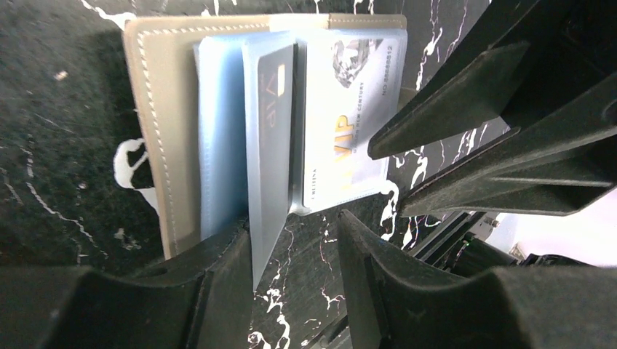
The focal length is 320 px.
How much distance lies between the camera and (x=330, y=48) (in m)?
0.138

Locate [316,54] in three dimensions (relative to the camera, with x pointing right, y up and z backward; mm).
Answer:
(6, 53, -135)

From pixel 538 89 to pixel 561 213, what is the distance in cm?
5.8

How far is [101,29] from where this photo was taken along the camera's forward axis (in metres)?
0.100

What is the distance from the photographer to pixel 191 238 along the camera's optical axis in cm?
13.6

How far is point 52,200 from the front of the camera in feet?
0.359

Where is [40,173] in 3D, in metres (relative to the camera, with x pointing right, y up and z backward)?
(-0.088, 0.001, -0.104)

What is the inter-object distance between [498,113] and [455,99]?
0.143 ft

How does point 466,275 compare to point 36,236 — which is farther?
point 466,275

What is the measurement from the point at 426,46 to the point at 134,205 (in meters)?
0.199

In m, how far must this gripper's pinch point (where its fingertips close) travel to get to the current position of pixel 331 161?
0.035

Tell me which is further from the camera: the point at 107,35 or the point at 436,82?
the point at 436,82

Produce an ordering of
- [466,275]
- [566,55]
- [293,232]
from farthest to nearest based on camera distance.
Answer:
[466,275] > [293,232] > [566,55]

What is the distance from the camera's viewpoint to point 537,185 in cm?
14.1

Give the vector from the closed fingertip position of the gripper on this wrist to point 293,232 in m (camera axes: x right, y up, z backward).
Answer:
(-0.003, -0.016, -0.047)

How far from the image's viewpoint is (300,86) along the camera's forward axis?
142mm

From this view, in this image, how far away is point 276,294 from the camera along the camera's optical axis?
8.27 inches

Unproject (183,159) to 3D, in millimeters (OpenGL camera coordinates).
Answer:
(-46, 7, -121)

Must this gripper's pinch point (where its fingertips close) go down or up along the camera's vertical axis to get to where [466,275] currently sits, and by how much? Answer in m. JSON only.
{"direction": "down", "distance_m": 0.102}

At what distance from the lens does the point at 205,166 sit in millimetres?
105

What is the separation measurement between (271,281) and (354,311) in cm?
11.0

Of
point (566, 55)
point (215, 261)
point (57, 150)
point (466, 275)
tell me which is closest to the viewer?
point (215, 261)

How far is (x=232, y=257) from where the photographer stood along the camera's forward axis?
9.0cm

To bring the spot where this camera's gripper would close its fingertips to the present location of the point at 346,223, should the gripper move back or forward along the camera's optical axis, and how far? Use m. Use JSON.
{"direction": "back", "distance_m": 0.028}

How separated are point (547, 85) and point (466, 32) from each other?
11.7cm

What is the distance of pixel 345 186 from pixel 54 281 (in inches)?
6.10

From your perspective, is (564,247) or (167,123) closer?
(167,123)
